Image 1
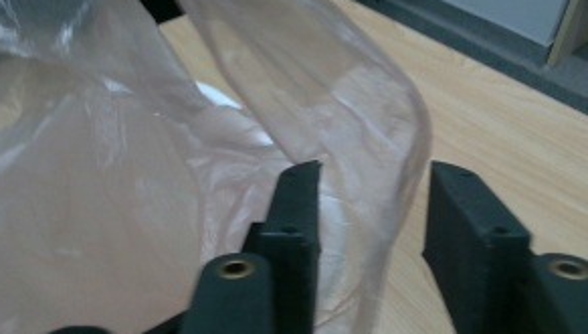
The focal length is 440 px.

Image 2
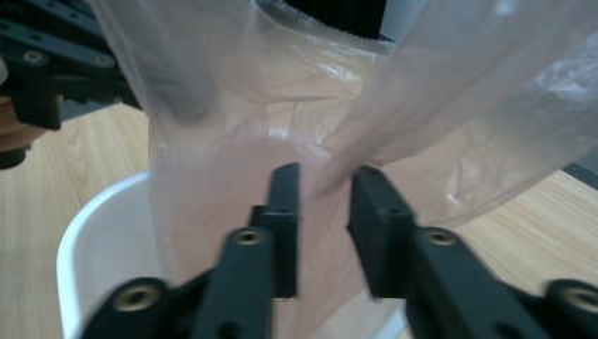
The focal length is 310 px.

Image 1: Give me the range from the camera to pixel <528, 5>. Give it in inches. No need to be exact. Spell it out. fifty-five inches
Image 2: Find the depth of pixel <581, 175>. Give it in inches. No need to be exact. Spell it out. forty-five inches
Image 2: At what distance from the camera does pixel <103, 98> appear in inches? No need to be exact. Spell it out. five inches
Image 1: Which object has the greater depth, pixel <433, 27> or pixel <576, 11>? pixel <433, 27>
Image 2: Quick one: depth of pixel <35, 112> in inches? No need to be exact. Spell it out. five inches
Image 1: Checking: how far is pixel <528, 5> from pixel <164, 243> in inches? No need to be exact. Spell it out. fifty-nine inches
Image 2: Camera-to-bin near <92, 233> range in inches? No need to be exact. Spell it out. five inches
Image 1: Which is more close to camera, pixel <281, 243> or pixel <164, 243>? pixel <281, 243>
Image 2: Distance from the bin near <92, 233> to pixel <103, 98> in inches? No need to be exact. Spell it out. two inches
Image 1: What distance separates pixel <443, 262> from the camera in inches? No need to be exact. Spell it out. three inches
